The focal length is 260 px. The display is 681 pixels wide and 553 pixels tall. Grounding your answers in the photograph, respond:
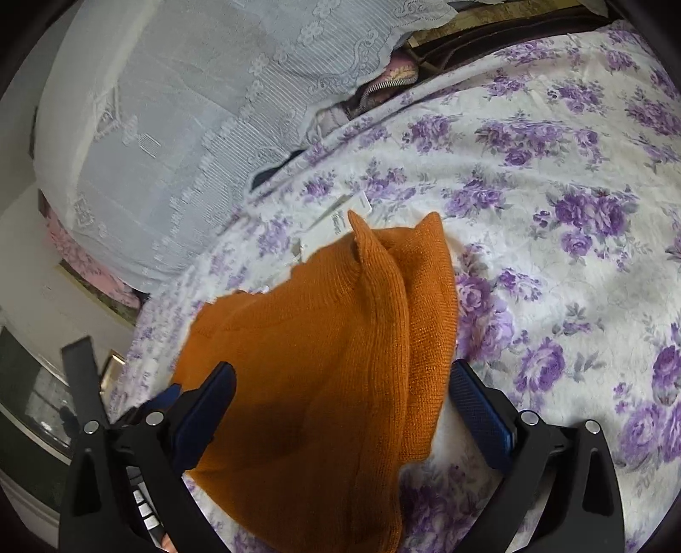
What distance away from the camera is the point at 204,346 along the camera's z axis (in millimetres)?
248

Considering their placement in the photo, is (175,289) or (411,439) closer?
(411,439)

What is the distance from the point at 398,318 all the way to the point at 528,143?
15.9 cm

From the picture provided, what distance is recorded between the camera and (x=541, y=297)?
0.087 m

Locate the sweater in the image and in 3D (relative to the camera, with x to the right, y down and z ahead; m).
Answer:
(324,361), at (-0.009, 0.036, 0.128)

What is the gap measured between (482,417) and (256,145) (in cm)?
61.2

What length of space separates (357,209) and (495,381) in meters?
0.191

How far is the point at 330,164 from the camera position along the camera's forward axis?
11.90 inches

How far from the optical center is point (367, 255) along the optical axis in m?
0.132

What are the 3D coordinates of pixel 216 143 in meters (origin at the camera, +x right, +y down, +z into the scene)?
(-0.294, -0.337, 0.488)

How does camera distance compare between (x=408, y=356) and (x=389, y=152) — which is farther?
(x=389, y=152)

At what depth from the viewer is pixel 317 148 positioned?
13.09 inches

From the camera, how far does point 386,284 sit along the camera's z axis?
0.121 meters

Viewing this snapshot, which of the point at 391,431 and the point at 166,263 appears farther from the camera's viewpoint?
the point at 166,263

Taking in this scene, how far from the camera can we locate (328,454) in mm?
93

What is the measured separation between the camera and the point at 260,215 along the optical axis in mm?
398

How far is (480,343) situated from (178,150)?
2.349 feet

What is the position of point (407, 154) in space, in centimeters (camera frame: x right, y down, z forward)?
(6.2, -12.7, 21.9)
